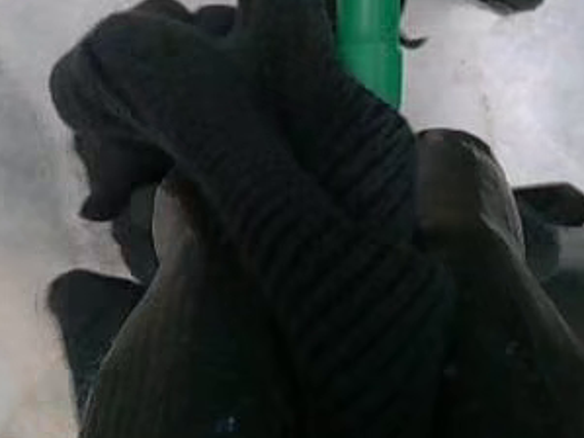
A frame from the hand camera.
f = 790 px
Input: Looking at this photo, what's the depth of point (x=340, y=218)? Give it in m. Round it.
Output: 0.06m
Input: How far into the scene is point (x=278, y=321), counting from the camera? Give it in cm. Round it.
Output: 6cm
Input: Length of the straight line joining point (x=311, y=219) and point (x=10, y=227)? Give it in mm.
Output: 727mm
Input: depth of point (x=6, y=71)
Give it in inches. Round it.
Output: 29in
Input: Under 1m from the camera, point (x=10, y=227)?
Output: yes
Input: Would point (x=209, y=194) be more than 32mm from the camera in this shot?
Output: yes
